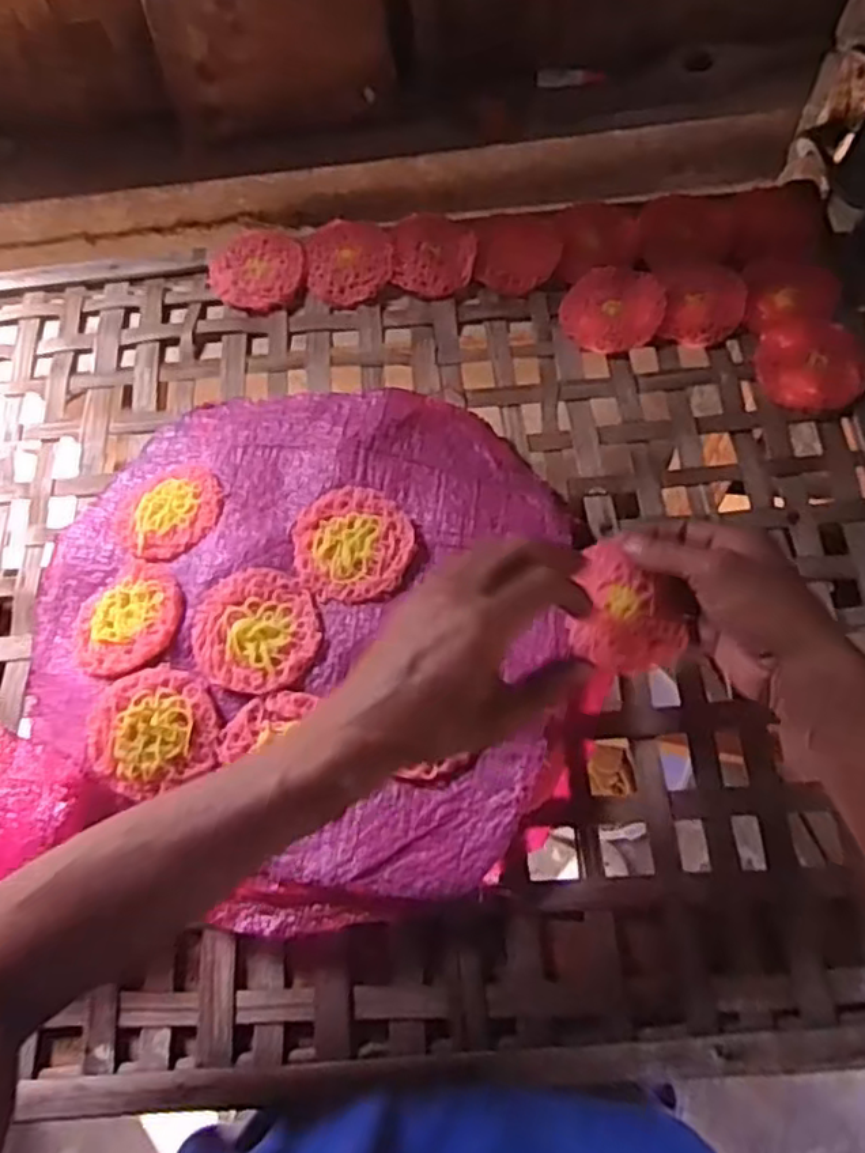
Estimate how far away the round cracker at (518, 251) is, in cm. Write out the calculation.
Opposite edges: (476, 256), (561, 256)
Physical span ≈ 7.0 cm
Span in pixels = 561 − 476 = 85 px
Focal length ≈ 830 px
Depth = focal length × physical span / span in pixels = 830 × 7.0 / 85 = 68.4 cm
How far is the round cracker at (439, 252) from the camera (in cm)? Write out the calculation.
Opposite edges: (431, 214), (431, 300)
Physical span ≈ 7.2 cm
Span in pixels = 300 − 214 = 86 px
Depth = focal length × physical span / span in pixels = 830 × 7.2 / 86 = 69.5 cm
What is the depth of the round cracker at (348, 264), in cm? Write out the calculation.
Opposite edges: (306, 263), (392, 263)
Physical span ≈ 7.2 cm
Span in pixels = 392 − 306 = 86 px
Depth = focal length × physical span / span in pixels = 830 × 7.2 / 86 = 69.5 cm
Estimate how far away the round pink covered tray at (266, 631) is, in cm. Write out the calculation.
Opposite edges: (290, 395), (290, 939)
Physical span ≈ 36.2 cm
Span in pixels = 939 − 395 = 544 px
Depth = focal length × physical span / span in pixels = 830 × 36.2 / 544 = 55.2 cm
